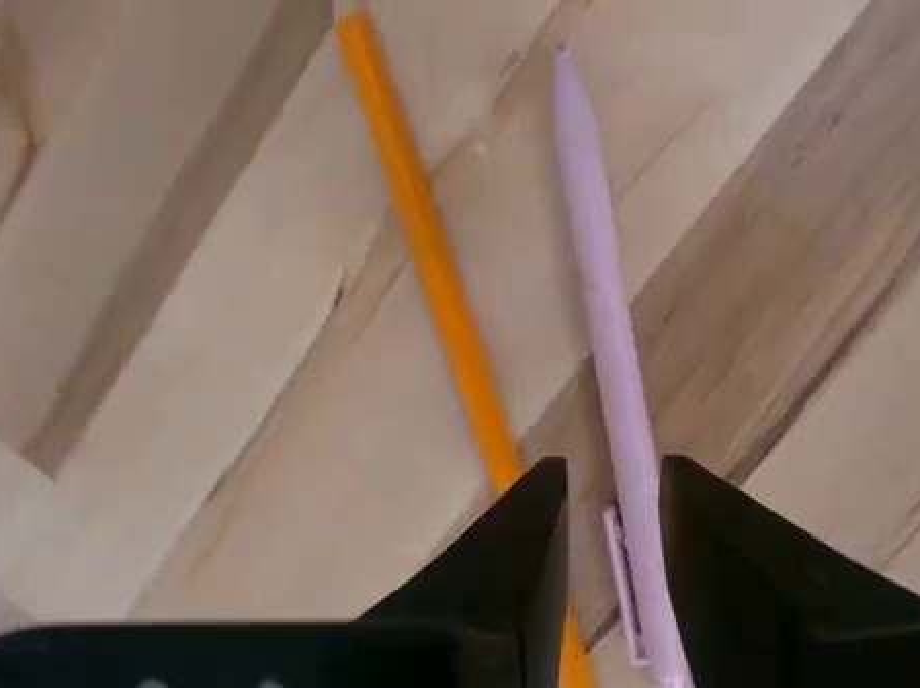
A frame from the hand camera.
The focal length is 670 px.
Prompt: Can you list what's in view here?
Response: I can see a lilac pen, an orange pencil-like stick, a wood-patterned surface and the dark gripper jaws.

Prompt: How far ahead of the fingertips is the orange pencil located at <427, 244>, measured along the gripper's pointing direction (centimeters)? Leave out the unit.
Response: 5.0

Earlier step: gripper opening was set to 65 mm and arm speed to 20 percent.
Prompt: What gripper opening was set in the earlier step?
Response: 65 mm

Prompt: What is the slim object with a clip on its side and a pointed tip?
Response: It looks like a pen.

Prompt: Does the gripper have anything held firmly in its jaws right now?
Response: No, its jaws look open and don't appear to be holding anything.

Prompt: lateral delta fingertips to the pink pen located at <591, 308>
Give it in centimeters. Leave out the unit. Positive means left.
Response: 0.3

